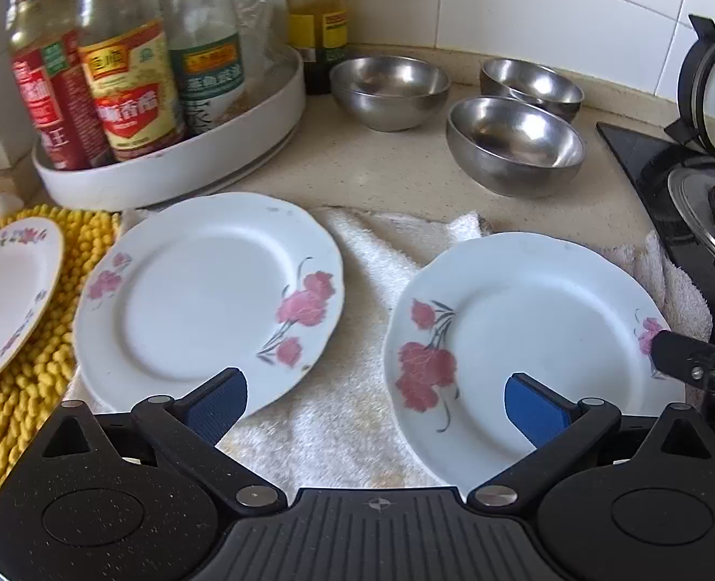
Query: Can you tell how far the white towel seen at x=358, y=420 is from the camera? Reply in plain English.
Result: Roughly 0.20 metres from the viewpoint.
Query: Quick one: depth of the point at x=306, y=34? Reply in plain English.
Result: About 0.37 metres.
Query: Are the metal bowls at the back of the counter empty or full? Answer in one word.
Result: Empty
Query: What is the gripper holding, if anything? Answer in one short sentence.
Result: The gripper is not holding anything.
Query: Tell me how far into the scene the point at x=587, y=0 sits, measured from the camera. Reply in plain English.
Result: 0.34 metres or so.
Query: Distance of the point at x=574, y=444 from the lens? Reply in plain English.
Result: Somewhere near 0.07 metres.
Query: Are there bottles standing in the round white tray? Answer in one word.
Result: Yes
